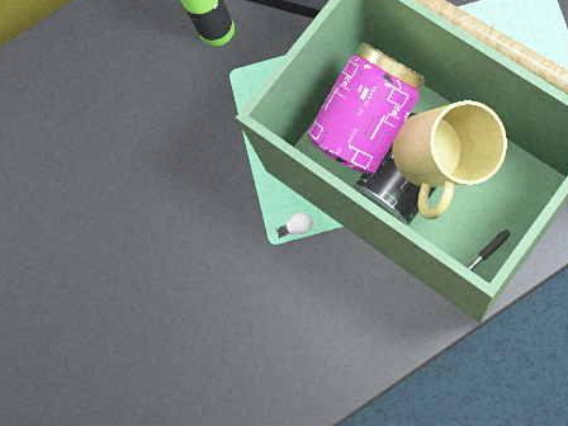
Estimate the camera's range to the hammer near (528, 56). Answer: 95.7 cm
how far away is the jar near (365, 109) from the camera in this shot Answer: 83.3 cm
Along the viewing direction, how far away is the bulb near (296, 225)? Answer: 95.0 cm
